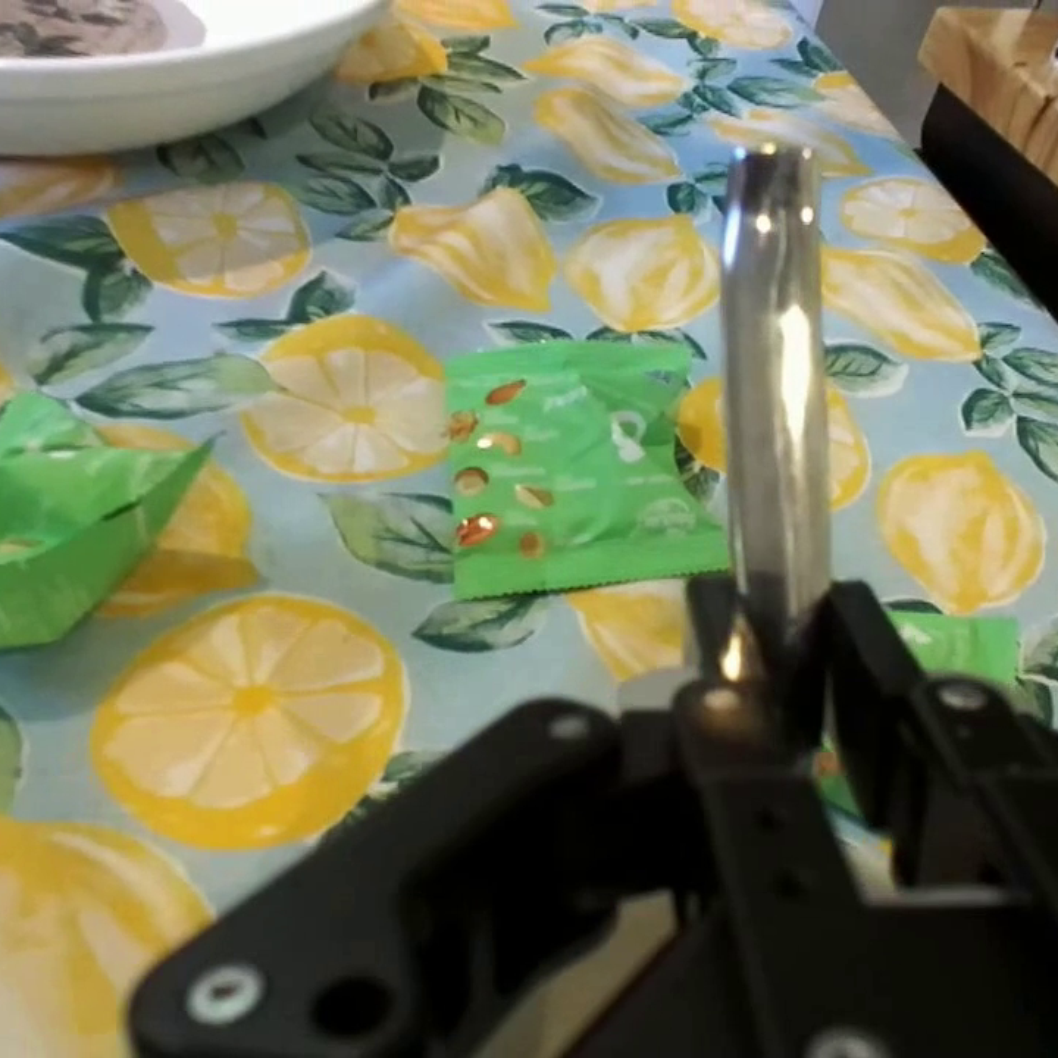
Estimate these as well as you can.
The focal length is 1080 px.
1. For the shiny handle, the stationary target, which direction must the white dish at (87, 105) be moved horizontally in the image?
right
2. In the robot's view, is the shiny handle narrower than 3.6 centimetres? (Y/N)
Y
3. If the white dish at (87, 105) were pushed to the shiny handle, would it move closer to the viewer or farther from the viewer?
closer
